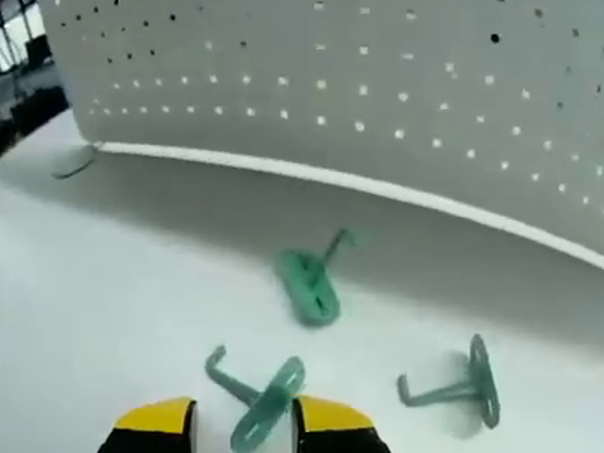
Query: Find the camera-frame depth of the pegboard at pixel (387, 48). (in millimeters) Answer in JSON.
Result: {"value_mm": 157}
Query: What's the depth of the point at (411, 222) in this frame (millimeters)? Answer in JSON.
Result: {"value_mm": 204}
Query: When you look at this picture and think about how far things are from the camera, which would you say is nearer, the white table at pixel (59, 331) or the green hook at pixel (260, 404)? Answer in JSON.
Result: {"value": "green hook"}
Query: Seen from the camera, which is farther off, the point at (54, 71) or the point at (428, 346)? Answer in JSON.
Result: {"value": "point at (54, 71)"}
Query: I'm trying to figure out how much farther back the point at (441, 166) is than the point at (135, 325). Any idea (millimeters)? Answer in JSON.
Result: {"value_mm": 52}
